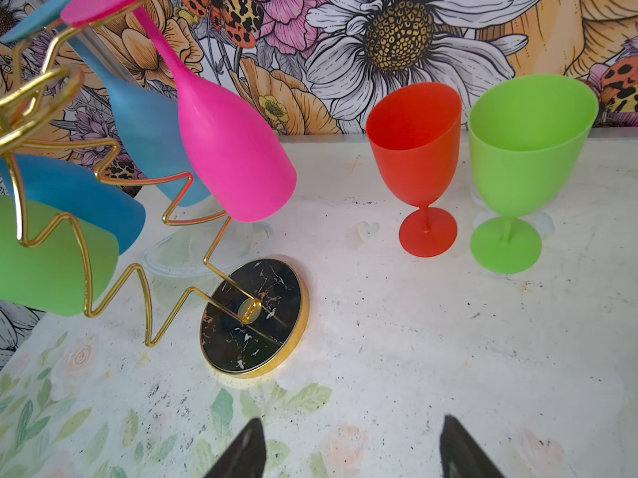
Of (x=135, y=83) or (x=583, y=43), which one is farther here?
(x=135, y=83)

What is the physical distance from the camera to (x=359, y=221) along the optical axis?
1.440 ft

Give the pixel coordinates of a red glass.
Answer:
[418, 157]

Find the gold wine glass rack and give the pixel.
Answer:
[250, 313]

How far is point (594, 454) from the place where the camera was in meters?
0.21

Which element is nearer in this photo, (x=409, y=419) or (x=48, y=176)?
(x=409, y=419)

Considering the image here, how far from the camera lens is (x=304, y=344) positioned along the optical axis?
36.6 centimetres

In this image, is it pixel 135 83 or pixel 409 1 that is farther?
pixel 135 83

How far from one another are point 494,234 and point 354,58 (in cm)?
32.5

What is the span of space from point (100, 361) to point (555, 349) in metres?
0.62

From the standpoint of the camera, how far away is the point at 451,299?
12.65 inches

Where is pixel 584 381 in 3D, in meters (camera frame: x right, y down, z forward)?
(0.240, 0.120, 0.233)

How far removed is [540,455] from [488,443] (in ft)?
0.13

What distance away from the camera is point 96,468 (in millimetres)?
392

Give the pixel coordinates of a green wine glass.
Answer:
(4, 249)

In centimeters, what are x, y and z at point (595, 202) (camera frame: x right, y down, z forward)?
(32.1, -3.9, 31.4)

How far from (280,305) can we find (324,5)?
1.274ft

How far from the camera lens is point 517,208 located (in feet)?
0.80

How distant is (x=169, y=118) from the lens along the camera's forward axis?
315 mm

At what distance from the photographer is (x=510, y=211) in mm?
251
